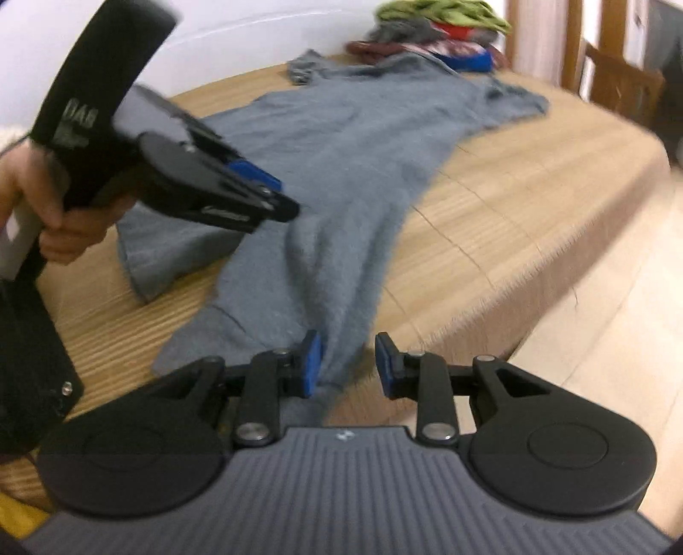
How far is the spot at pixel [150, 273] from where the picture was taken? 20.3 centimeters
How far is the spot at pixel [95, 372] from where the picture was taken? 16.7 centimeters
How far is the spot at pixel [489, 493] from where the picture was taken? 4.1 centimeters
